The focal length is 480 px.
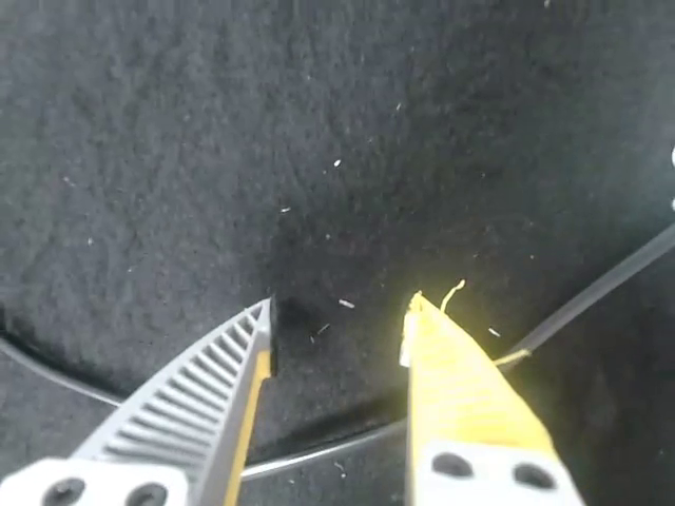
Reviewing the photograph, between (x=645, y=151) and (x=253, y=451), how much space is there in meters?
0.13

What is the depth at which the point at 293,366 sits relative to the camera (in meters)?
0.13

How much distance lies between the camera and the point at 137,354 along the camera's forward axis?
0.426ft

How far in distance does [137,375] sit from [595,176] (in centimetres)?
13.0

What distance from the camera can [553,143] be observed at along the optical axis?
120mm

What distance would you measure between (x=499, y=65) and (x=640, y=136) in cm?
4.0

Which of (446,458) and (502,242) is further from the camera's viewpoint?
(502,242)

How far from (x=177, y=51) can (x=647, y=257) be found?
0.425 feet

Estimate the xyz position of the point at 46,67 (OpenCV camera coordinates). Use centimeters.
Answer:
(-6.9, -4.4, 12.0)

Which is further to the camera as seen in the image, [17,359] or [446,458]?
[17,359]

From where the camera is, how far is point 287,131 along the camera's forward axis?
0.397 feet

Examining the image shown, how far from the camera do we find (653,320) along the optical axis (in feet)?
0.41

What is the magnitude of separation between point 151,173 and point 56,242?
0.103 ft

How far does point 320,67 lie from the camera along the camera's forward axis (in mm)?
119

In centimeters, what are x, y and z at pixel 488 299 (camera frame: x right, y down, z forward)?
(4.3, 1.4, 12.6)

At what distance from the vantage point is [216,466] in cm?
7.9

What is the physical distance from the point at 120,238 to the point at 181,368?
46 mm

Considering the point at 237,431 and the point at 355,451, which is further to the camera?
the point at 355,451

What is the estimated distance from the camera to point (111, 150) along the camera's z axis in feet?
0.40

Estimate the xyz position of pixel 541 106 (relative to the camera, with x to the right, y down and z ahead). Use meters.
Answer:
(0.054, -0.034, 0.119)

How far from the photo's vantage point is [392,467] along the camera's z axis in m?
0.13
